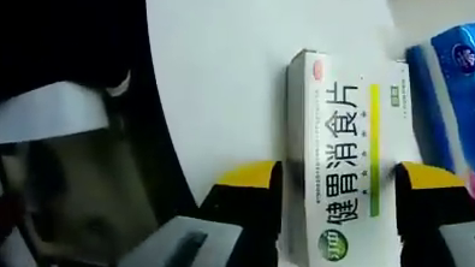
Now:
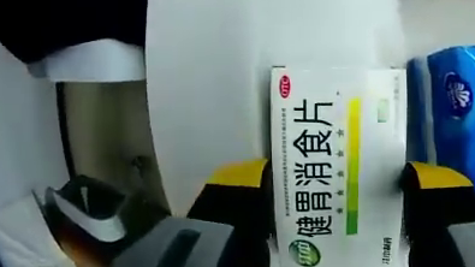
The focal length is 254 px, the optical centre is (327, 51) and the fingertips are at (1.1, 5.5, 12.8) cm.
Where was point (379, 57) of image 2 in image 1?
[385, 51]
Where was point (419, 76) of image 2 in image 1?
[421, 61]
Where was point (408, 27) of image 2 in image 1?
[398, 24]
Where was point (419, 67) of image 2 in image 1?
[421, 53]
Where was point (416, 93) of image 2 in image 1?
[419, 77]
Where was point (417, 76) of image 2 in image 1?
[420, 61]
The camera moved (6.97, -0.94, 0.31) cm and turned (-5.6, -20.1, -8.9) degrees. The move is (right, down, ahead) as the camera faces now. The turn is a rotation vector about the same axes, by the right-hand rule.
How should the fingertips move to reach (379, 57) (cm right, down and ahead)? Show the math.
Match in image 1: (385, 51)
Lens distortion: small
With the camera's turn undone = (385, 51) rotated by (5.6, 20.1, 8.9) degrees = (493, 42)
Parallax in x = 493 − 379 = 114 px
Pixels from centre = 493 − 327 = 166 px
Depth = (focal length × move right − pixels from centre × move ahead) / parallax = (254 × 6.97 − 166 × 0.31) / 114 = (1770.38 − 51.46) / 114 = 1718.92 / 114 = 15.1 cm
Right of the camera = (x − centre x) × depth / focal length = (379 − 327) × 15.1 / 254 = 3.1 cm
Down from the camera = (y − centre y) × depth / focal length = (57 − 51) × 15.1 / 254 = 0.4 cm
Offset = (right, down, depth) − fingertips = (3.1, 0.4, 15.1) − (1.1, 5.5, 12.8) = (2.0, -5.1, 2.3) cm
Between the fingers? no
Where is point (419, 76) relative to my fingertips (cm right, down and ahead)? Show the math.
Match in image 1: (421, 61)
Lens distortion: small
With the camera's turn undone = (421, 61) rotated by (5.6, 20.1, 8.9) degrees = (541, 61)
Parallax in x = 541 − 419 = 122 px
Pixels from centre = 541 − 327 = 214 px
Depth = (focal length × move right − pixels from centre × move ahead) / parallax = (254 × 6.97 − 214 × 0.31) / 122 = (1770.38 − 66.34) / 122 = 1704.04 / 122 = 14.0 cm
Right of the camera ≈ 5.2 cm
Down from the camera ≈ 1.4 cm
Offset = (right, down, depth) − fingertips = (5.2, 1.4, 14.0) − (1.1, 5.5, 12.8) = (4.1, -4.1, 1.2) cm
Between the fingers? no
